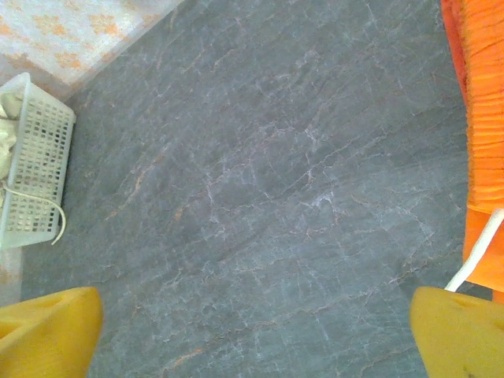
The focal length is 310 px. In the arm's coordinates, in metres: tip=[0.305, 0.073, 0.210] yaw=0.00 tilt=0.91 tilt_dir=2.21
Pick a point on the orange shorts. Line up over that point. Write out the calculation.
Orange shorts: pixel (482, 118)
Going straight down, the gripper lands at: (404, 276)
Offset right in the image ≈ 0.065 m
Offset up in the image ≈ 0.085 m
Image right, in the arm's axes = (cos(yaw), sin(yaw)) = (cos(0.00), sin(0.00)) = (1.000, 0.000)
Image up, in the arm's axes = (-sin(yaw), cos(yaw)) = (0.000, 1.000)
Move = offset right × image right + offset up × image up = 0.065 × (1.000, 0.000) + 0.085 × (0.000, 1.000) = (0.065, 0.085) m
Goal = tip + move = (0.305, 0.073) + (0.065, 0.085) = (0.370, 0.158) m
Length of the move = √(0.065² + 0.085²) = 0.107 m
Lined up already (within 0.02 m)? 0.107 ≥ 0.02, so no
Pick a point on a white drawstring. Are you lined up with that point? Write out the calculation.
White drawstring: pixel (476, 252)
Going straight down, the gripper lands at: (404, 276)
Offset right in the image ≈ 0.052 m
Offset up in the image ≈ 0.017 m
Image right, in the arm's axes = (cos(yaw), sin(yaw)) = (cos(0.00), sin(0.00)) = (1.000, 0.000)
Image up, in the arm's axes = (-sin(yaw), cos(yaw)) = (0.000, 1.000)
Move = offset right × image right + offset up × image up = 0.052 × (1.000, 0.000) + 0.017 × (0.000, 1.000) = (0.052, 0.017) m
Goal = tip + move = (0.305, 0.073) + (0.052, 0.017) = (0.357, 0.090) m
Length of the move = √(0.052² + 0.017²) = 0.055 m
Lined up (within 0.02 m)? 0.055 ≥ 0.02, so no
